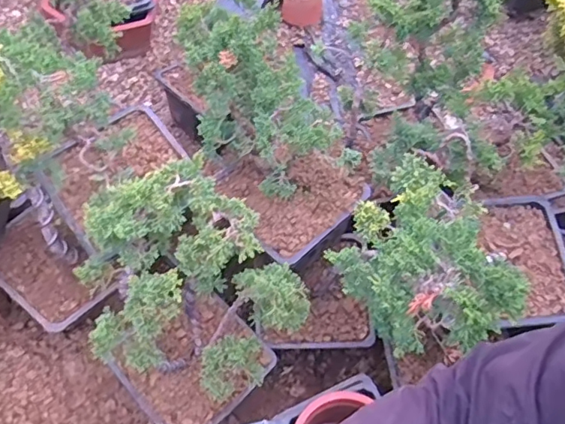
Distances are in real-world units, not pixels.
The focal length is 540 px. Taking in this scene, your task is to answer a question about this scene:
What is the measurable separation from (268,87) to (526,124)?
356mm

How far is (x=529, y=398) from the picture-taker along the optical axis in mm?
294

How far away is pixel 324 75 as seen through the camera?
1.268m

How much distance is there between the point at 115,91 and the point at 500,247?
0.838 m

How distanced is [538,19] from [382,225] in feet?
3.694

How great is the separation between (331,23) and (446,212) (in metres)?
0.940

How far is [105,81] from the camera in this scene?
115.2cm

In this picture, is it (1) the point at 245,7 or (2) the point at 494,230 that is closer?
(2) the point at 494,230

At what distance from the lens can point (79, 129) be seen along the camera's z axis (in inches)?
26.85

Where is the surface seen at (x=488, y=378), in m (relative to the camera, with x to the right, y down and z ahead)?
(0.126, 0.101, 0.337)

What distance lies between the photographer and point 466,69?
2.929 ft

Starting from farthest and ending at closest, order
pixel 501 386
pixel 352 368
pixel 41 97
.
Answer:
pixel 352 368, pixel 41 97, pixel 501 386

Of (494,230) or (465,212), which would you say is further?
(494,230)

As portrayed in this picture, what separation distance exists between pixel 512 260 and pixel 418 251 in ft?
1.102

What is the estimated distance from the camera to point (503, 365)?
33.6 cm

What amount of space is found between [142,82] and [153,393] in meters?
0.705

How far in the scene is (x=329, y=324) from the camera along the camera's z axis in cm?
79.8

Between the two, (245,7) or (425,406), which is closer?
(425,406)

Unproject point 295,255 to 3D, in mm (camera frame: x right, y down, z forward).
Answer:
(17, 55, 707)

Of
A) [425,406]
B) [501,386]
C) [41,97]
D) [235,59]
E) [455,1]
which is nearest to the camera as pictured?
[501,386]

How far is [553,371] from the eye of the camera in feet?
0.954

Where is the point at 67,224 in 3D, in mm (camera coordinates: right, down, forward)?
(-280, 15, 717)

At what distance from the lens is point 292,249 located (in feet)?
2.326
